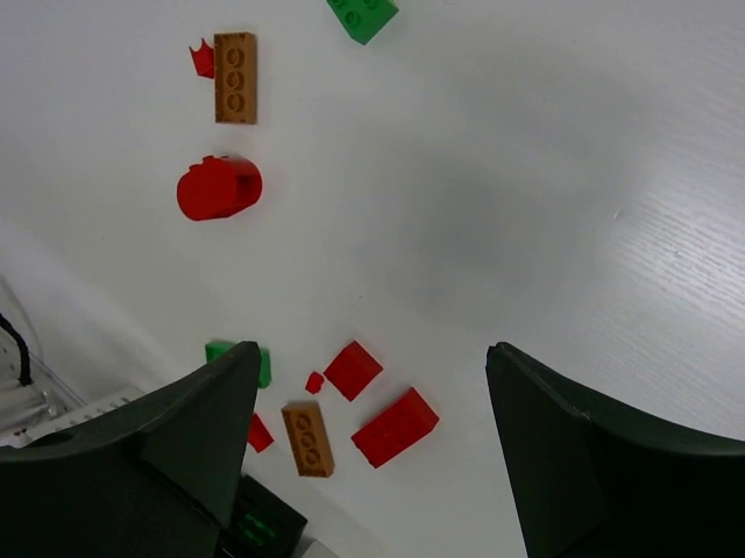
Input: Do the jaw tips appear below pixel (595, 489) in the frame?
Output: No.
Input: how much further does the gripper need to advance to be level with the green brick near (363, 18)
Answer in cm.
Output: The green brick near (363, 18): 23.1 cm.
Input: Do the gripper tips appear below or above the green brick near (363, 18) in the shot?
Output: In the shot, the gripper tips are below the green brick near (363, 18).
